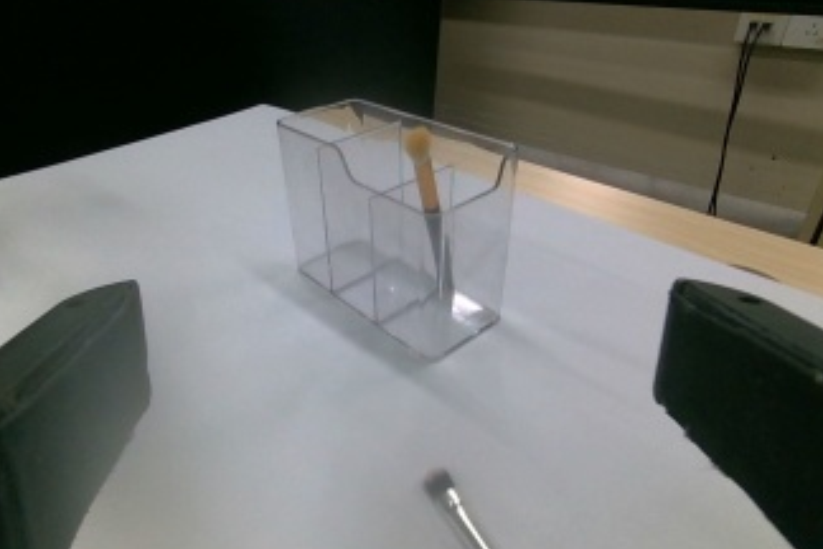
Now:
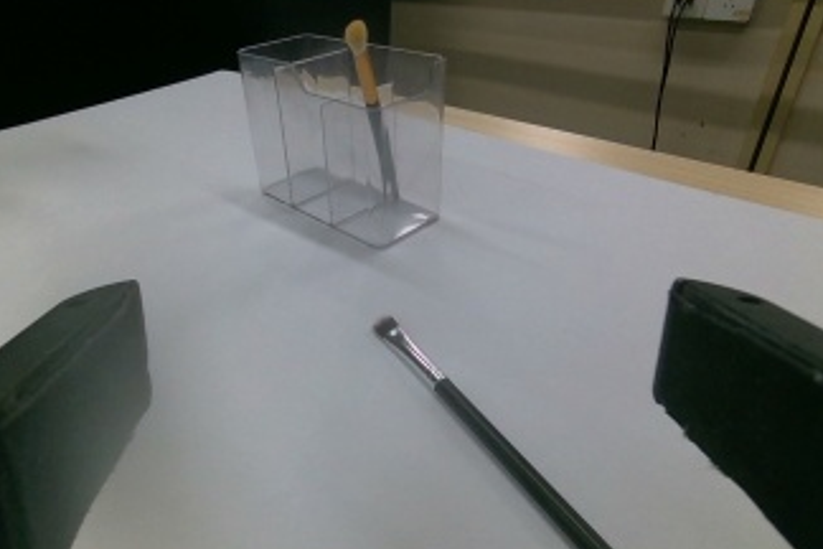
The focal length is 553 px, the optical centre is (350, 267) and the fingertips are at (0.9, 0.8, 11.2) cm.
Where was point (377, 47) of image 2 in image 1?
[433, 122]
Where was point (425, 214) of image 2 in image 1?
[484, 315]
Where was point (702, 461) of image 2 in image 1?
out of view
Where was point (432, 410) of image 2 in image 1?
out of view
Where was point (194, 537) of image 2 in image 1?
out of view
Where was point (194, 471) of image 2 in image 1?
out of view
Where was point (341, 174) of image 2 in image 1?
[387, 251]
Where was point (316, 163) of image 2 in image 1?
[359, 235]
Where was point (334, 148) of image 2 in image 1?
[381, 229]
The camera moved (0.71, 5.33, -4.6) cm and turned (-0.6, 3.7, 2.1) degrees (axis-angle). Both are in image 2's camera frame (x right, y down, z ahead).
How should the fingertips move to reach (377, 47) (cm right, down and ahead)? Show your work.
Same point in image 1: (433, 122)
Lens distortion: small
Without the rotation = (433, 122) rotated by (0.6, -3.7, -2.1) degrees = (392, 115)
Parallax in y = 115 - 47 = 68 px
Pixels from centre = 115 - 267 = -152 px
Depth = (focal length * move down - pixels from centre * move ahead) / parallax = (553 * 5.33 - (-152) * (-4.6)) / 68 = (2947.49 - 699.2) / 68 = 2248.29 / 68 = 33.1 cm
Right of the camera = (x - centre x) * depth / focal length = (377 - 350) * 33.1 / 553 = 1.6 cm
Down from the camera = (y - centre y) * depth / focal length = (47 - 267) * 33.1 / 553 = -13.2 cm
Offset = (right, down, depth) - fingertips = (1.6, -13.2, 33.1) - (0.9, 0.8, 11.2) = (0.7, -14.0, 21.9) cm
Is that point where the fingertips would close? no
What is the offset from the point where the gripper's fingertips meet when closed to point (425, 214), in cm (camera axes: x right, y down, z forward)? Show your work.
Same point in image 1: (484, 315)
Lens distortion: small
Without the rotation = (484, 315) rotated by (0.6, -3.7, -2.1) degrees = (448, 304)
Parallax in y = 304 - 214 = 90 px
Pixels from centre = 304 - 267 = 37 px
Depth = (focal length * move down - pixels from centre * move ahead) / parallax = (553 * 5.33 - 37 * (-4.6)) / 90 = (2947.49 - (-170.2)) / 90 = 3117.69 / 90 = 34.6 cm
Right of the camera = (x - centre x) * depth / focal length = (425 - 350) * 34.6 / 553 = 4.7 cm
Down from the camera = (y - centre y) * depth / focal length = (214 - 267) * 34.6 / 553 = -3.3 cm
Offset = (right, down, depth) - fingertips = (4.7, -3.3, 34.6) - (0.9, 0.8, 11.2) = (3.8, -4.1, 23.4) cm
Is that point where the fingertips would close? no
